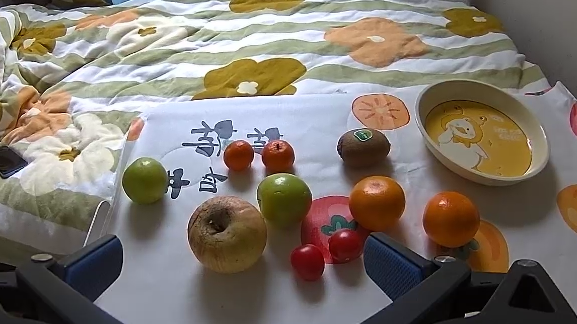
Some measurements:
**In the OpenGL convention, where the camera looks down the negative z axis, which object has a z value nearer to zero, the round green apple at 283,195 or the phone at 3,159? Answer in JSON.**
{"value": "the round green apple"}

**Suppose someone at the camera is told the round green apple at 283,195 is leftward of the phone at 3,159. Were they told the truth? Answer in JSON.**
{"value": "no"}

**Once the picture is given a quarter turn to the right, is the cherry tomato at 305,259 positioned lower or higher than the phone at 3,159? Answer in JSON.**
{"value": "lower"}

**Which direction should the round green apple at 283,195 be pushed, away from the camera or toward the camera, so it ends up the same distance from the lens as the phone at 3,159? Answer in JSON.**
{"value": "away from the camera"}

